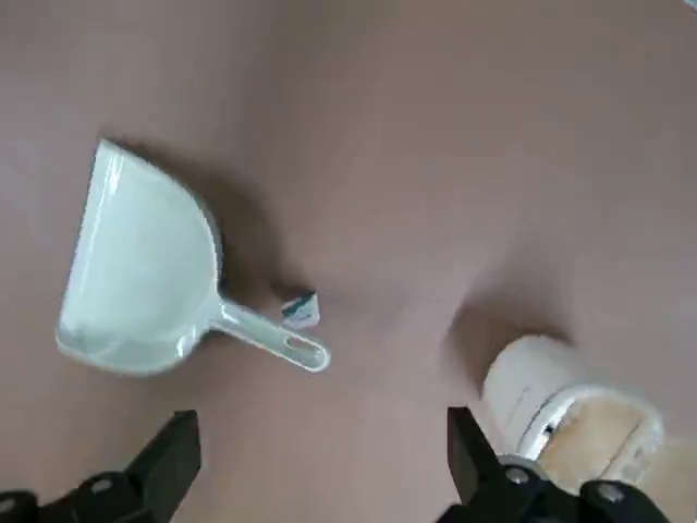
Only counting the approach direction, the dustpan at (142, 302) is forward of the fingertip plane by 31.5 cm.
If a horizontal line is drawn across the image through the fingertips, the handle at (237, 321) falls above it.
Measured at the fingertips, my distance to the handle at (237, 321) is 30.2 cm.
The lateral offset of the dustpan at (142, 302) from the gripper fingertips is 22.6 cm left.
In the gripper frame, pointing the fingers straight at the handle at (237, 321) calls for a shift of 10.9 cm left and 3.9 cm down.
